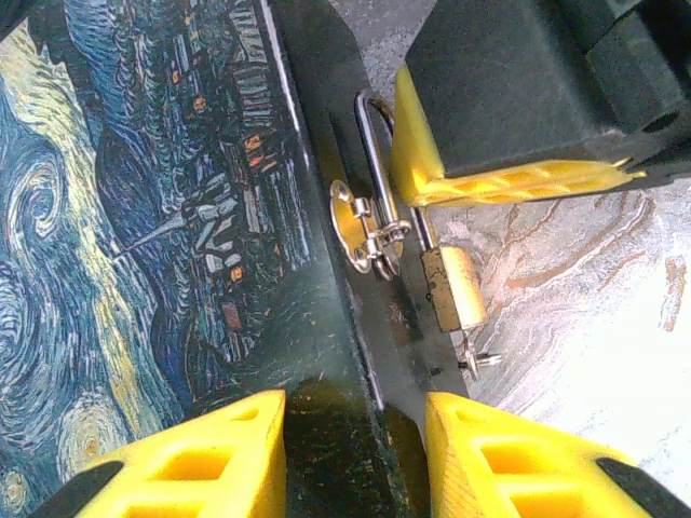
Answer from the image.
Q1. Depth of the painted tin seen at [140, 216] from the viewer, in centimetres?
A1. 11.8 centimetres or so.

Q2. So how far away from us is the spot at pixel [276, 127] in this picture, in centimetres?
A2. Close to 9.5 centimetres.

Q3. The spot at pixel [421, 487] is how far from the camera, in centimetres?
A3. About 8.6 centimetres.

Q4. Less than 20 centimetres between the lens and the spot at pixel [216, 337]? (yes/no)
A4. Yes

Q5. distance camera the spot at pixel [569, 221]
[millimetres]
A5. The depth is 143 millimetres.

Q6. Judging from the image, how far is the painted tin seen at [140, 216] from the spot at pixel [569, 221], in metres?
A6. ~0.136 metres

